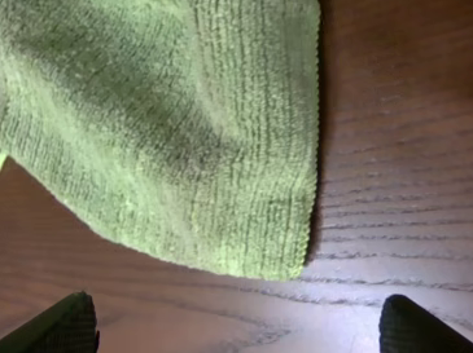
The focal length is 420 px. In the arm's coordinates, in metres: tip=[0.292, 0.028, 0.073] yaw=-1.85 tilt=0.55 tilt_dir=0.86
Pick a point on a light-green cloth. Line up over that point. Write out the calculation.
Light-green cloth: at (115, 53)
Going straight down, the gripper lands at: (340, 222)
Error right in the image: about -0.108 m
Error up in the image: about 0.068 m
Image right, in the arm's axes = (cos(yaw), sin(yaw)) = (cos(-1.85), sin(-1.85)) = (-0.276, -0.961)
Image up, in the arm's axes = (-sin(yaw), cos(yaw)) = (0.961, -0.276)
Move = error right * image right + error up * image up = -0.108 * (-0.276, -0.961) + 0.068 * (0.961, -0.276) = (0.095, 0.085) m
Goal = tip + move = (0.292, 0.028) + (0.095, 0.085) = (0.387, 0.113) m
Distance to move = sqrt(0.095^2 + 0.085^2) = 0.127 m
Lined up to begin with (within 0.02 m)? 0.127 >= 0.02, so no
